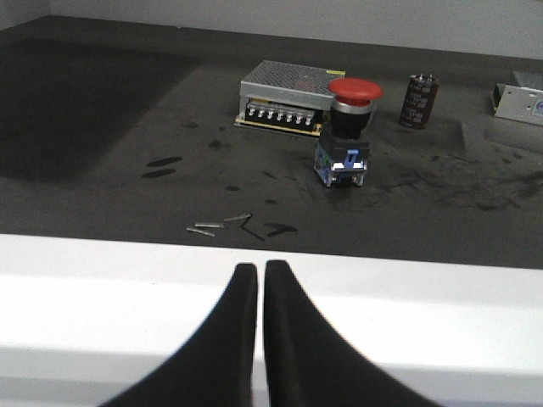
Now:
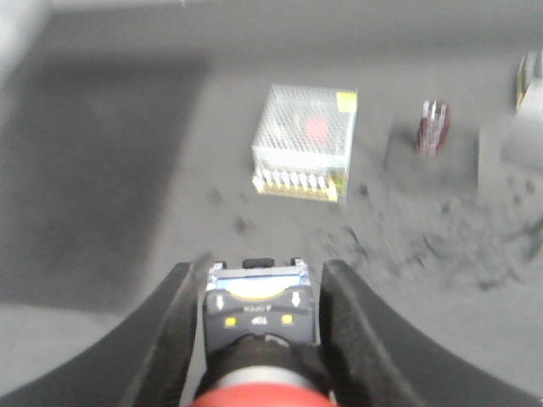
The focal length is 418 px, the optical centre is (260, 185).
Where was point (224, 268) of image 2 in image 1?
moved
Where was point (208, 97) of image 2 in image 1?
[193, 74]
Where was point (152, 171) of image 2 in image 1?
[124, 104]
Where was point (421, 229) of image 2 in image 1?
[411, 167]
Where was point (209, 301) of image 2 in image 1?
moved
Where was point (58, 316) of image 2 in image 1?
out of view
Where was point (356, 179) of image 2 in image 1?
hidden
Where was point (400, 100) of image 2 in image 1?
[383, 98]
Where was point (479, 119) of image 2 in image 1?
[459, 115]
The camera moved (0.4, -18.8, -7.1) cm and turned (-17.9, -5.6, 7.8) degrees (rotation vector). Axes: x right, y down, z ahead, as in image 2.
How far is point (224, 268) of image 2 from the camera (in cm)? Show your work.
Same point in image 1: it moved, so can't triangulate
Estimated depth ~ 11.7 cm
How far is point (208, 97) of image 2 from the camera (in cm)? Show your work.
Same point in image 1: (193, 74)
Lens distortion: small
With the camera's turn undone = (193, 74) rotated by (17.9, 5.6, -7.8) degrees = (202, -72)
Shift in y = -72 - 97 = -169 px
Pixels from centre = -72 - 185 = -257 px
Depth = (focal length * move down - pixels from centre * move ahead) / shift = (418 * (-18.8) - (-257) * (-7.1)) / (-169) = (-7858.4 - 1824.7) / (-169) = -9683.1 / (-169) = 57.3 cm
